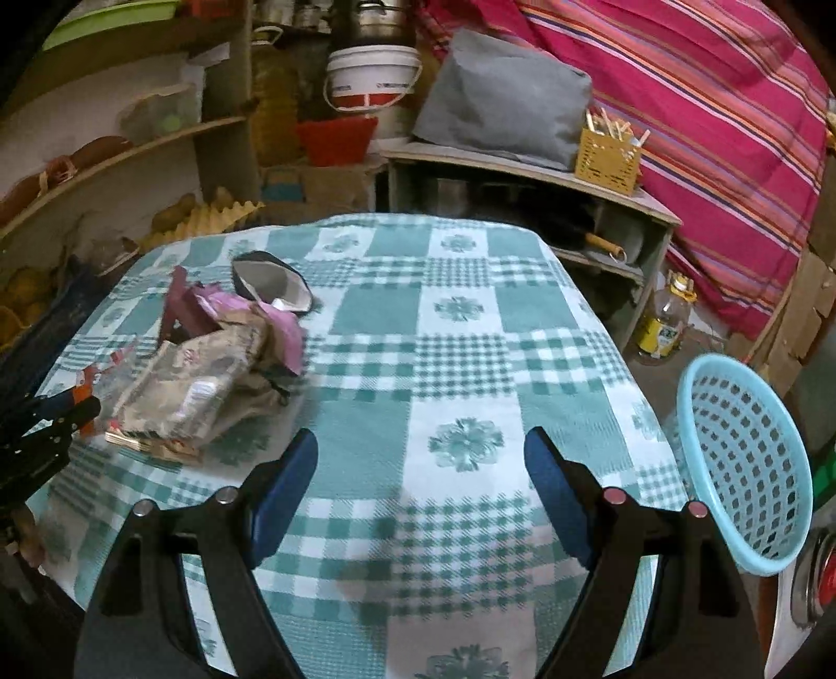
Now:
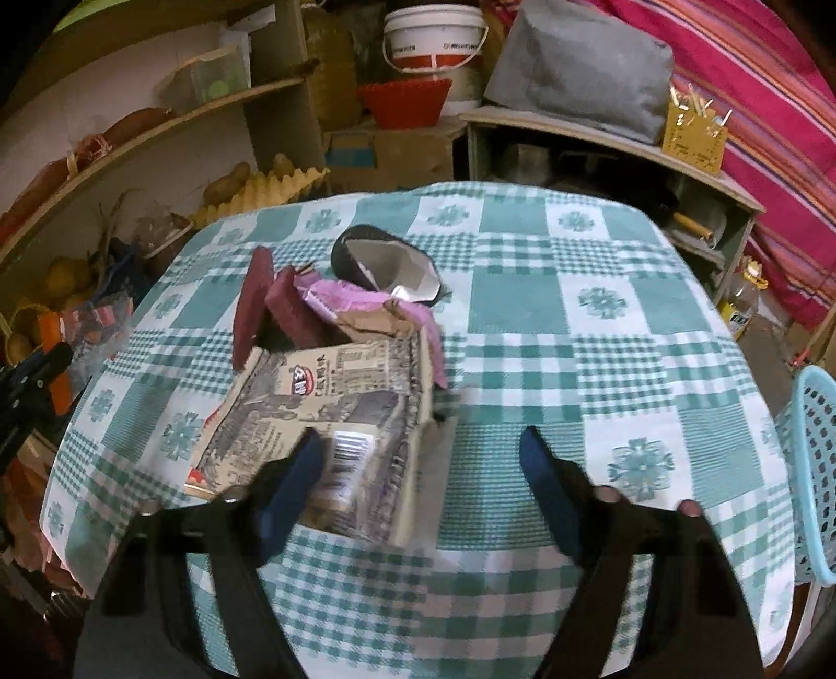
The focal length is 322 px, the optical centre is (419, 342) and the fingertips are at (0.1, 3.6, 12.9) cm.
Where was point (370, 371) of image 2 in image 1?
[224, 346]
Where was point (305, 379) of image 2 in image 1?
[191, 358]
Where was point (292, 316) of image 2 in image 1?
[188, 315]
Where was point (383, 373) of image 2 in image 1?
[230, 346]
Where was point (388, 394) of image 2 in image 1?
[229, 359]
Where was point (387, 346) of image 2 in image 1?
[236, 329]
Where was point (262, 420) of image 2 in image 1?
[159, 382]
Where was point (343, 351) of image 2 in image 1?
[212, 336]
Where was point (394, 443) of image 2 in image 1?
[223, 388]
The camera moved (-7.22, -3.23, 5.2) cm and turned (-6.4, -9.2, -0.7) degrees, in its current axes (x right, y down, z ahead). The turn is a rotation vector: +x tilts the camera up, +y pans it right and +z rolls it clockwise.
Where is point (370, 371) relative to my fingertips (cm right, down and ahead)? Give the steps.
Same point in image 1: (224, 346)
Lens distortion: too large to triangulate
Estimated depth ≈ 14.3 cm
Right of the camera = (x - centre x) · depth / focal length = (370 - 419) · 14.3 / 322 = -2.2 cm
Down from the camera = (y - centre y) · depth / focal length = (371 - 342) · 14.3 / 322 = 1.3 cm
From the fingertips = (right, down, depth) - fingertips = (-2.2, 1.3, 14.3) - (0.1, 3.6, 12.9) = (-2.3, -2.3, 1.4) cm
Would closing now pinch that exact spot? no
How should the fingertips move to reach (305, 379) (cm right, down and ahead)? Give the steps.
Same point in image 1: (191, 358)
Lens distortion: large, but it mostly cancels out here
Without the rotation = (191, 358) rotated by (6.4, 9.2, 0.7) degrees = (261, 320)
Shift in y = 320 - 379 = -59 px
Pixels from centre = 320 - 342 = -22 px
Depth = (focal length · move down - pixels from centre · move ahead) / shift = (322 · (-3.23) - (-22) · 5.2) / (-59) = (-1040.06 - (-114.4)) / (-59) = -925.66 / (-59) = 15.7 cm
Right of the camera ≈ -5.8 cm
Down from the camera ≈ 1.9 cm
From the fingertips = (right, down, depth) - fingertips = (-5.8, 1.9, 15.7) - (0.1, 3.6, 12.9) = (-5.9, -1.7, 2.8) cm
Would closing now pinch that exact spot? no
